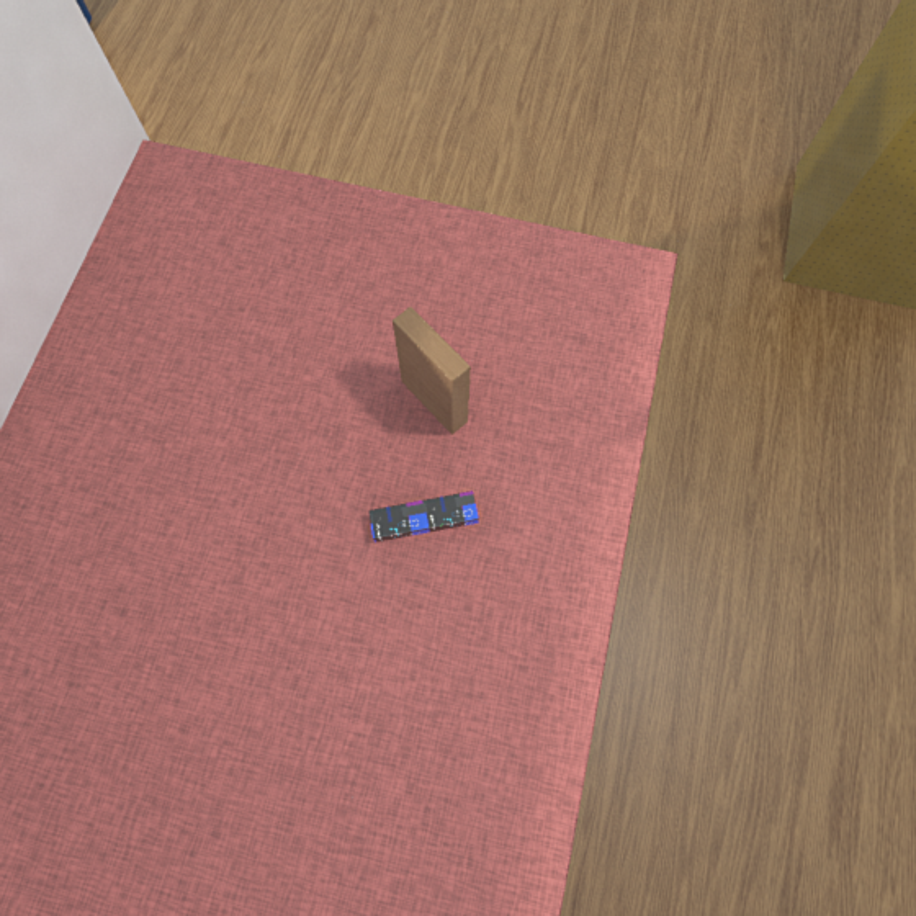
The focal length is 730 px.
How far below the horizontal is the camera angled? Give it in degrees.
About 71°.
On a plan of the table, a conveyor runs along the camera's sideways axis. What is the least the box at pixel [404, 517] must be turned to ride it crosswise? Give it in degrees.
About 78°.
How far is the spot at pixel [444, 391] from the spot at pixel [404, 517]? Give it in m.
About 0.159 metres.
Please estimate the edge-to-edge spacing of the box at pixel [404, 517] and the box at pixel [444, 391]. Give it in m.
About 0.084 metres.
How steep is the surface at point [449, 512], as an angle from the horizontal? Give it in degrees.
About 0°.
